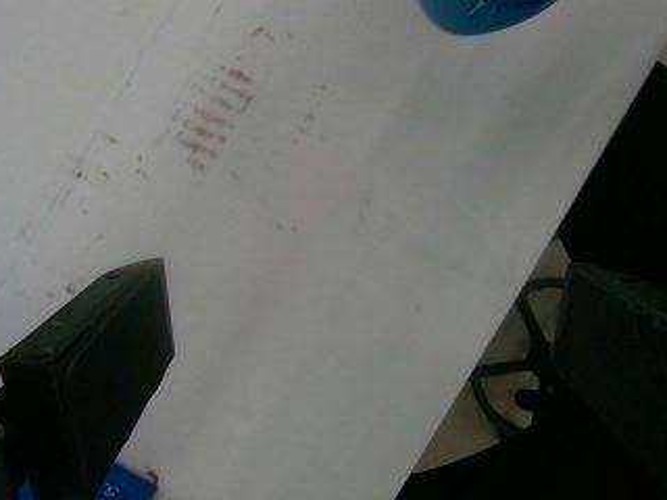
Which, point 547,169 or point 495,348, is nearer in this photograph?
point 547,169

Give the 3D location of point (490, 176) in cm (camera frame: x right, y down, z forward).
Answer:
(10.8, -5.1, 31.4)

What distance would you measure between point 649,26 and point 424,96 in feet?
0.56

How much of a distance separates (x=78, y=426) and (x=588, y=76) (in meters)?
0.37

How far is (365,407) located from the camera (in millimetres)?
305

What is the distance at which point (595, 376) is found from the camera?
84 millimetres

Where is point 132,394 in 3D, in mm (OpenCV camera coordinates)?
(-37, 26, 80)

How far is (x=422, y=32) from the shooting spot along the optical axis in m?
0.31

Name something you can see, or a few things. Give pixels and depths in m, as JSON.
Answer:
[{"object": "sheet", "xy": [311, 259], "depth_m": 0.303}]

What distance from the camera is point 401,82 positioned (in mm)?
309

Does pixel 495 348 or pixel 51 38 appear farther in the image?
pixel 495 348

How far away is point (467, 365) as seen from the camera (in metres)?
0.31

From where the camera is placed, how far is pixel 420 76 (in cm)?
31.0

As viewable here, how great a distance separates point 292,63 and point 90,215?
16.9cm

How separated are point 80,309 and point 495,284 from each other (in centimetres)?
28.4

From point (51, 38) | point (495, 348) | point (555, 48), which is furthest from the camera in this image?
point (495, 348)

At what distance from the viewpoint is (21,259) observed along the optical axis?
0.941ft

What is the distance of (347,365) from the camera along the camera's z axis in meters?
0.30
